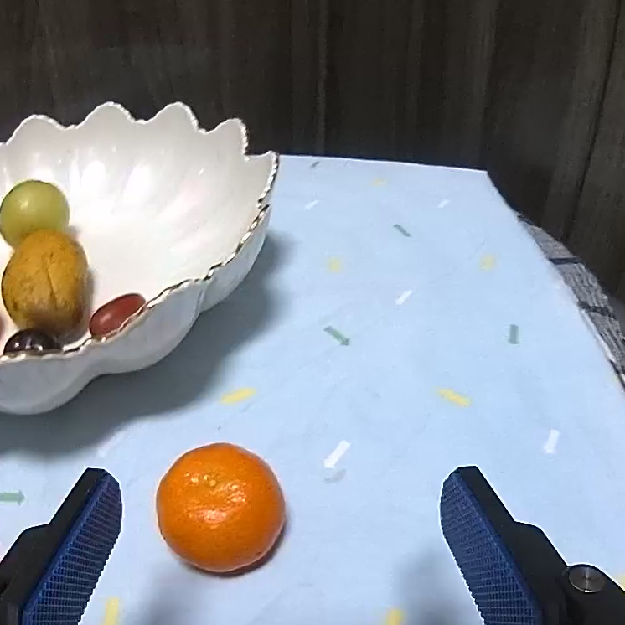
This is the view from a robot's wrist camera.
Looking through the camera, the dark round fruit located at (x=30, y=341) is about 0.216 m away.
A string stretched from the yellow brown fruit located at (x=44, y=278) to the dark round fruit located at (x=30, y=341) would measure 0.041 m.
